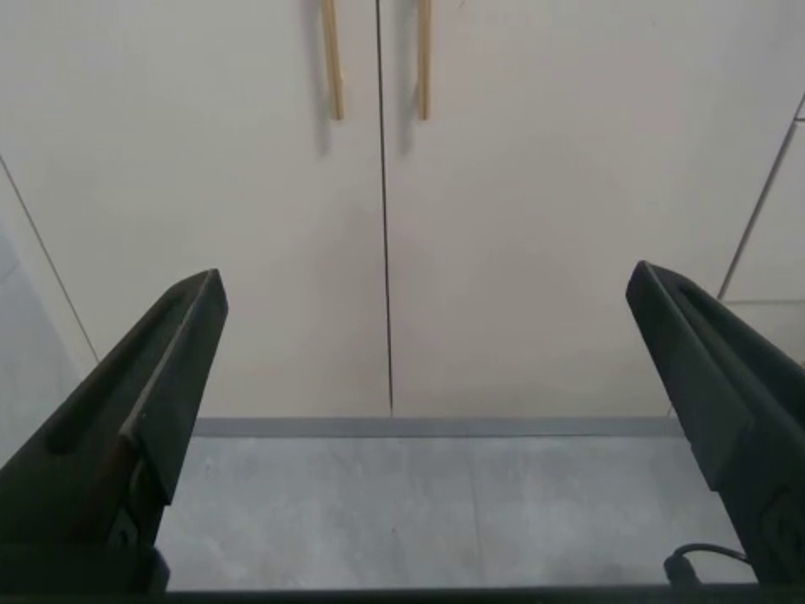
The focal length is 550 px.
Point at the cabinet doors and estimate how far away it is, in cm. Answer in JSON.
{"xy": [559, 218], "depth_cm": 59.7}
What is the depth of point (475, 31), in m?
0.481
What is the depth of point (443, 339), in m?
0.710
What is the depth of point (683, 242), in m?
0.612
